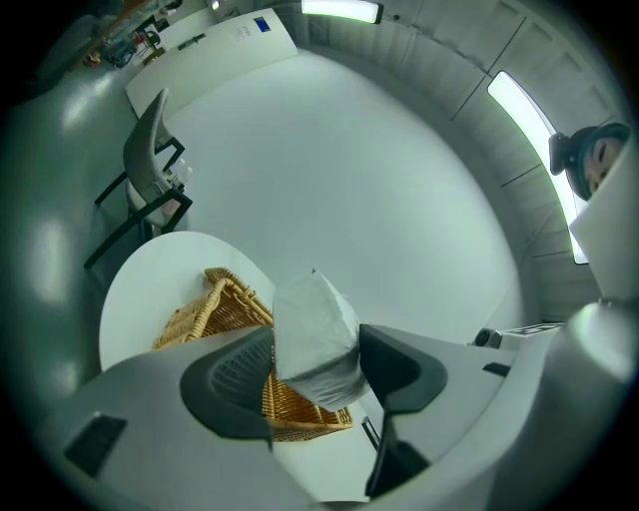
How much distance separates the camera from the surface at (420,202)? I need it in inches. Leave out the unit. 28.1
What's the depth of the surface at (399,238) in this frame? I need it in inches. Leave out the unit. 27.4
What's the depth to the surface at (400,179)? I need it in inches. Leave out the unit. 28.8
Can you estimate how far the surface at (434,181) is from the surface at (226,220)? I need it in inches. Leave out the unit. 48.6
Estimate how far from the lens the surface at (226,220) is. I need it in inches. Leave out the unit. 29.2
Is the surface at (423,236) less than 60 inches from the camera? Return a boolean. True
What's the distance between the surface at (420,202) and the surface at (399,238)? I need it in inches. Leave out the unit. 10.3
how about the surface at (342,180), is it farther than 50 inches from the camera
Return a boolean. False
